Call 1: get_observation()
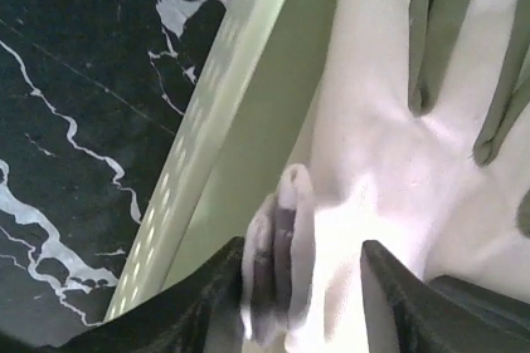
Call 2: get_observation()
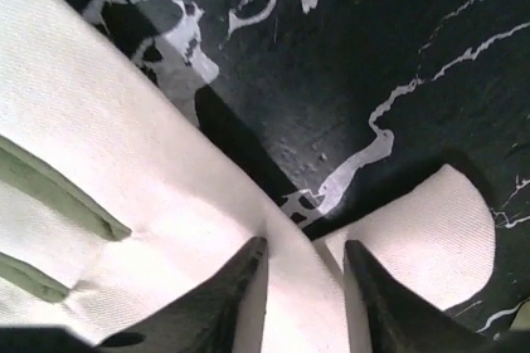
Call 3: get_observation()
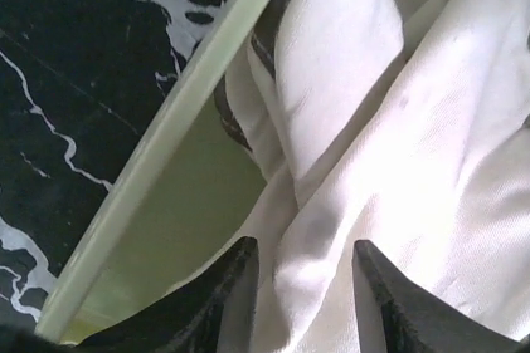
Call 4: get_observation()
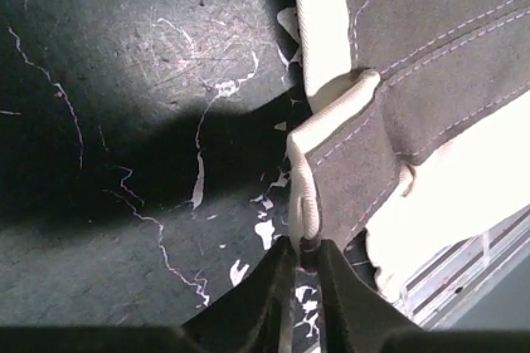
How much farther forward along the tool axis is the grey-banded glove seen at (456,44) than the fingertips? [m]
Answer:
The remaining forward travel before the fingers are even with the grey-banded glove seen at (456,44) is 0.068 m.
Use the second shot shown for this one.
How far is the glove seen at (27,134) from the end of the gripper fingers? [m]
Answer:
The glove seen at (27,134) lies roughly 0.080 m from the fingertips.
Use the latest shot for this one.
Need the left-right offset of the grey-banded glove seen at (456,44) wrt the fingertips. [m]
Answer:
To be in line with the grey-banded glove seen at (456,44), the fingertips should slide 0.052 m right.
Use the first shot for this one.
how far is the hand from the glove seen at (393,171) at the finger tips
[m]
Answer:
From the fingertips, the distance to the glove seen at (393,171) comes to 0.057 m.
